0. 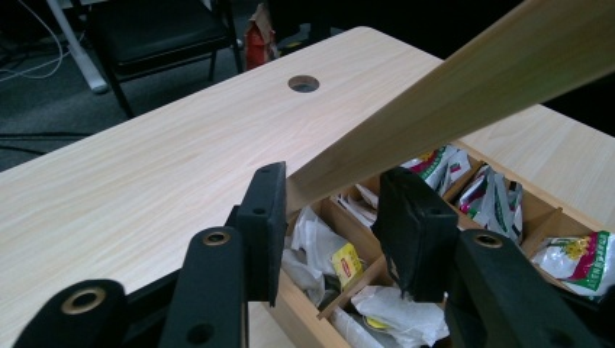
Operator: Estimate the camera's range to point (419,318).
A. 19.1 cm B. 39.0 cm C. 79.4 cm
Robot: A
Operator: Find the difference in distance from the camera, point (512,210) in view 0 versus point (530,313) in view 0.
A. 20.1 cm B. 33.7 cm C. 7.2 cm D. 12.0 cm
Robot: A
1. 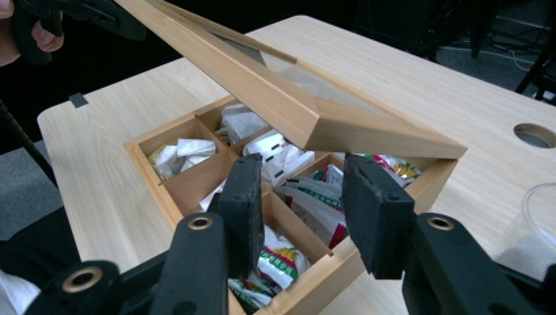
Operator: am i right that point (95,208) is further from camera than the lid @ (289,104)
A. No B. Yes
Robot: B
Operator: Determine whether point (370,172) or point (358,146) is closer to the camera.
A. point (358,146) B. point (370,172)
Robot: B
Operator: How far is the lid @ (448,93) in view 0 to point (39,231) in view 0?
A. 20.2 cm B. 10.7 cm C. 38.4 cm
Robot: C
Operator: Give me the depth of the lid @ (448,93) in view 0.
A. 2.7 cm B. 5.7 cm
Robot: B
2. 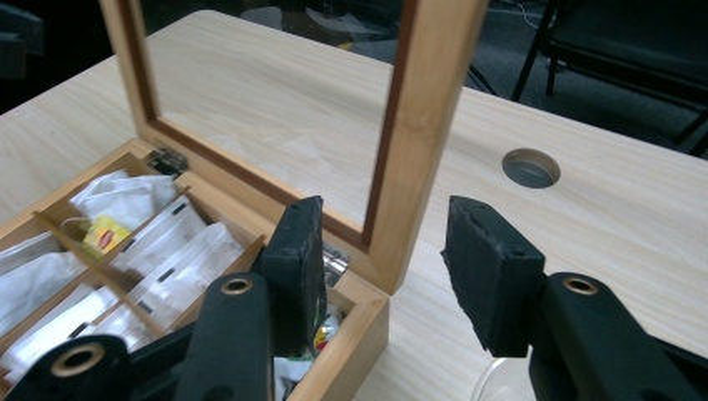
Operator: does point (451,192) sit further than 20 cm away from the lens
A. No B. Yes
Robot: B
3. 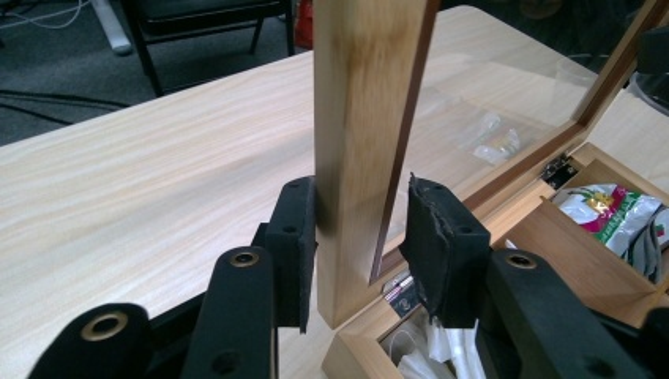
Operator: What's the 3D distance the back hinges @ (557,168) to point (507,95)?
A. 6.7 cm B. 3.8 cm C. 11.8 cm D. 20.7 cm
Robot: D
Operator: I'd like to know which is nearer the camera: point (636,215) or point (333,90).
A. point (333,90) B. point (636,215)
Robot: A
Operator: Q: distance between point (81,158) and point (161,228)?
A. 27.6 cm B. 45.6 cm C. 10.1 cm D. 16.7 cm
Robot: C
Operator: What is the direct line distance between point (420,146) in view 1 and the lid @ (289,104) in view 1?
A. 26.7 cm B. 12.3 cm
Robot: B
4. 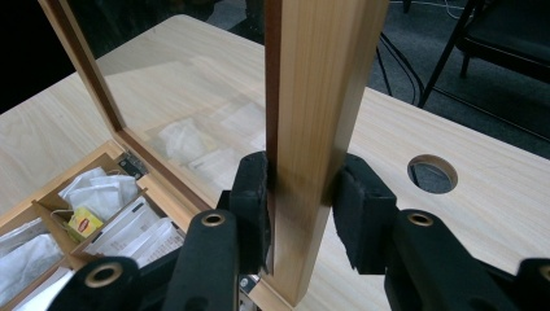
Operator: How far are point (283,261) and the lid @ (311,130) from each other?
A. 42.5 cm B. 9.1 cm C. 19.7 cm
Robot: B
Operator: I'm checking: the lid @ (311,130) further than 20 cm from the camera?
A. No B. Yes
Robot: A
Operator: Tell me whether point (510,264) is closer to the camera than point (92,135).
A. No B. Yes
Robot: B
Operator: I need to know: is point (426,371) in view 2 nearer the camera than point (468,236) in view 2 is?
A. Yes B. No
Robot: B
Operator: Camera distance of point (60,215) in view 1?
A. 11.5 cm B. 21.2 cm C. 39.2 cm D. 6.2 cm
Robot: C
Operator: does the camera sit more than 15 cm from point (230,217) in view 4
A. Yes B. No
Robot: B
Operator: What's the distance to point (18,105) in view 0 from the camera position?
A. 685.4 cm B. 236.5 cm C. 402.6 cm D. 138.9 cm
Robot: D
